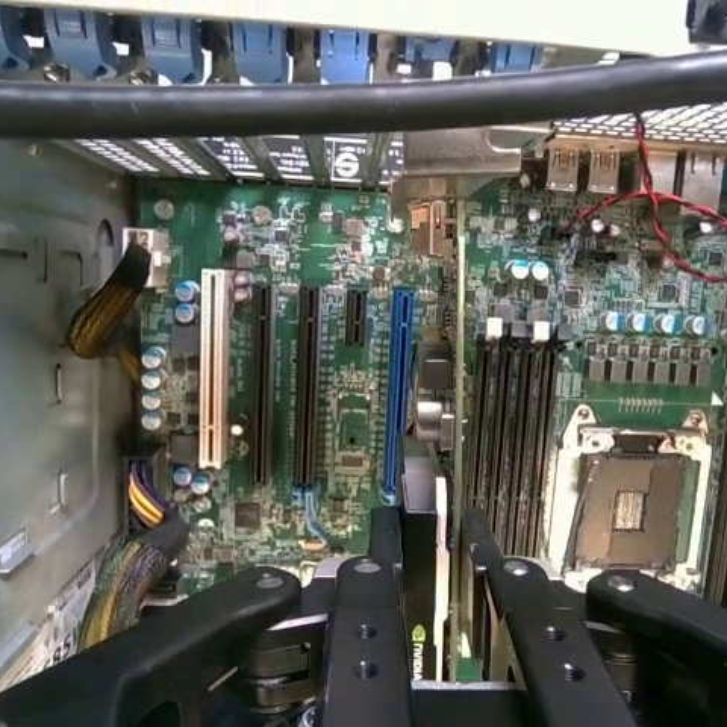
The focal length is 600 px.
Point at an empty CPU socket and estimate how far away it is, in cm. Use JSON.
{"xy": [633, 508], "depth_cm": 28.6}
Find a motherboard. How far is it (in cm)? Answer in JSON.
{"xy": [338, 439], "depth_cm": 27.4}
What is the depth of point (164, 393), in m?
0.265
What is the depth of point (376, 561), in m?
0.120
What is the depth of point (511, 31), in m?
0.111
